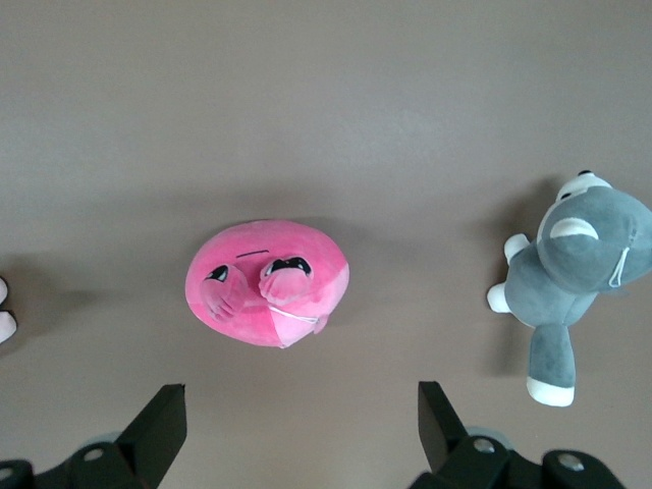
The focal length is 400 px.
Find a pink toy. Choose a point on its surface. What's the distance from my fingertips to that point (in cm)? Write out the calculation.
Where the fingertips would meet: pixel (302, 389), depth ≈ 16.4 cm
Pink toy: pixel (268, 283), depth ≈ 35.6 cm
Forward = object depth - fingertip depth = 35.6 - 16.4 = 19.2 cm
Right of the fingertips ≈ -4.3 cm
Down from the fingertips ≈ -2.6 cm
Straight-line distance = √(forward² + right² + down²) = √(19.2² + (-4.3)² + (-2.6)²) = 19.8 cm
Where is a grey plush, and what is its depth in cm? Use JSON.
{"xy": [569, 275], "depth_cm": 42.1}
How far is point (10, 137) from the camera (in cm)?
50.2
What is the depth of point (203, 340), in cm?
56.5
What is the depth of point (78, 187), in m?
0.517
